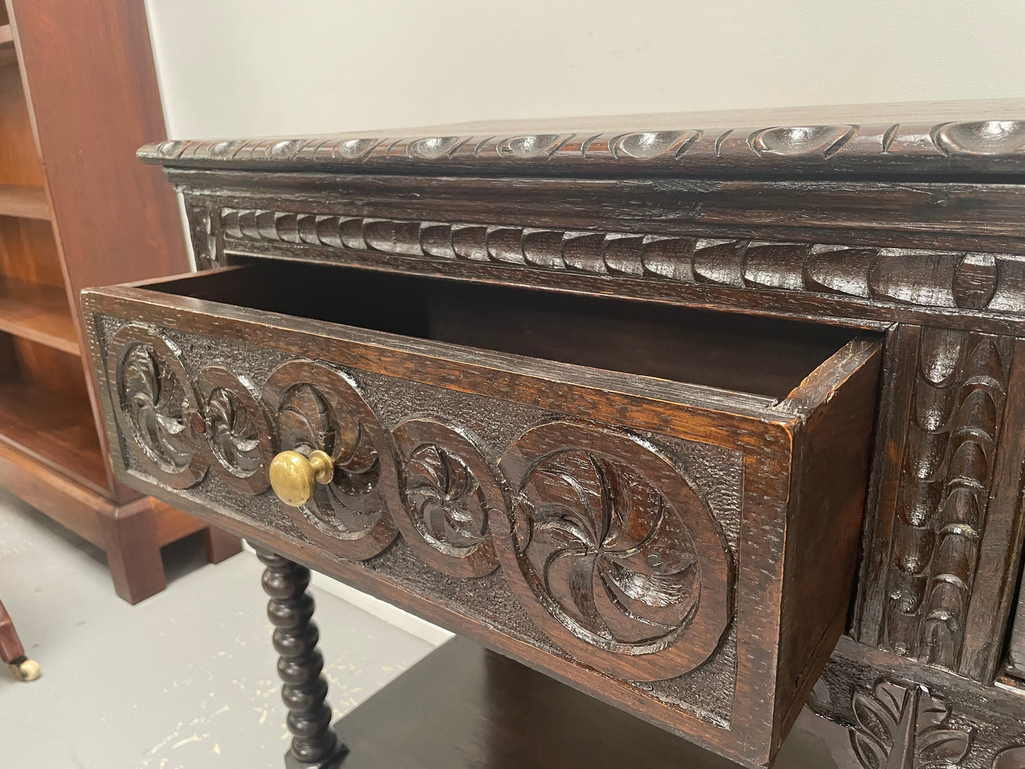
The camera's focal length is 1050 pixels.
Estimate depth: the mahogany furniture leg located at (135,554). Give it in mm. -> 1317 mm
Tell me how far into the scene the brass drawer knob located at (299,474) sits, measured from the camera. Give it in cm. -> 53 cm
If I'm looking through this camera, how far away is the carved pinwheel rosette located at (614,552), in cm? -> 45 cm
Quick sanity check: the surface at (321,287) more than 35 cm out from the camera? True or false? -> True
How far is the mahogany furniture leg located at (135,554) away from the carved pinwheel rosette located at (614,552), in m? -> 1.02 m
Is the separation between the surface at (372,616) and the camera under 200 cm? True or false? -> True
